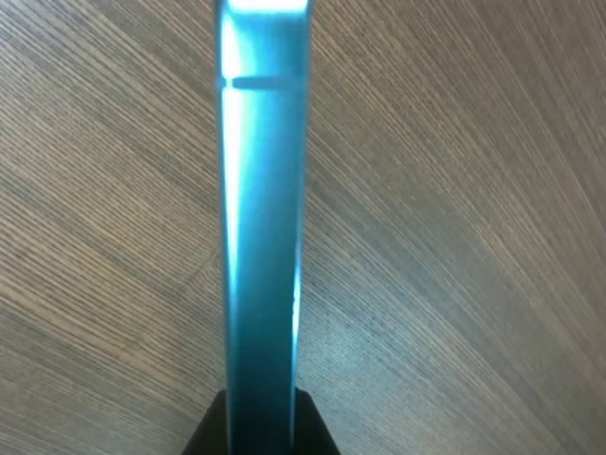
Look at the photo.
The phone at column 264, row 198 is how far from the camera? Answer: 5.6 centimetres
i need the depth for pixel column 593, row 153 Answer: 36.0 centimetres
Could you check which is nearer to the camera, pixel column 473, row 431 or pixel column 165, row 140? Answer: Pixel column 165, row 140
